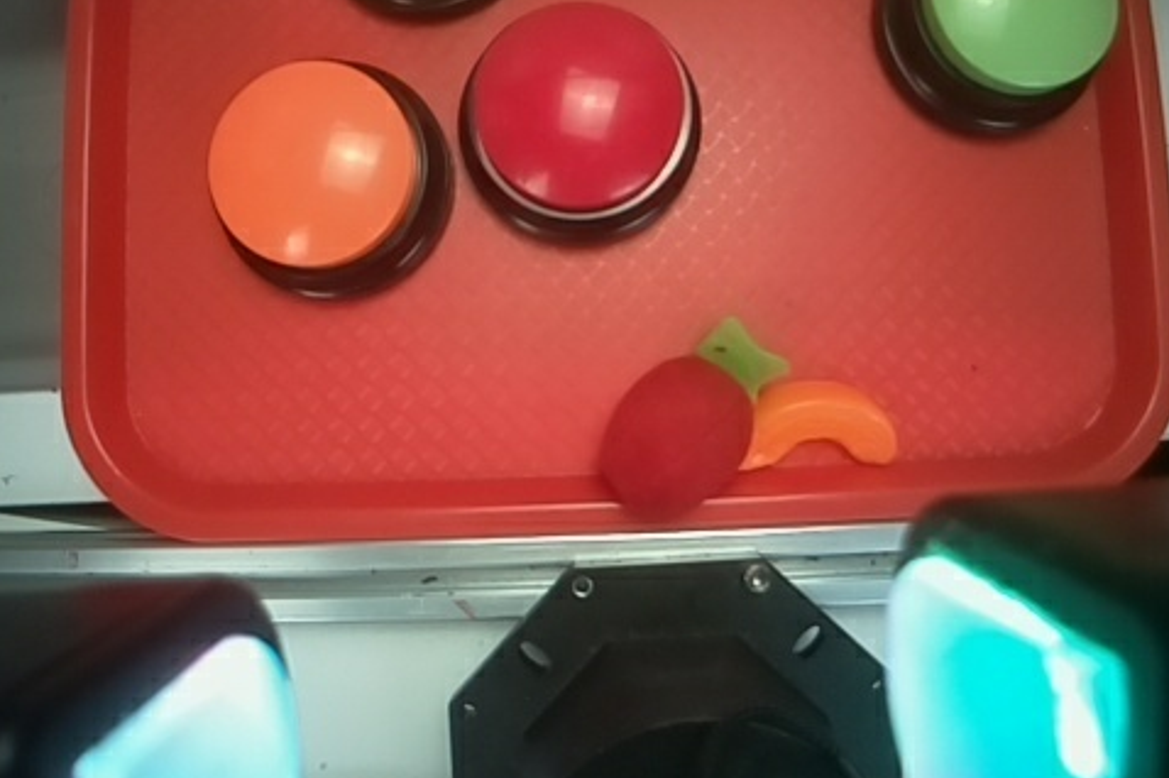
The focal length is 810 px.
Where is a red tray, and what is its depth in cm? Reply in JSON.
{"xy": [986, 282], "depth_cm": 29.9}
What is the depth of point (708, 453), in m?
0.261
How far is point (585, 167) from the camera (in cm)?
26.7
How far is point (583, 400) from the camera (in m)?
0.294
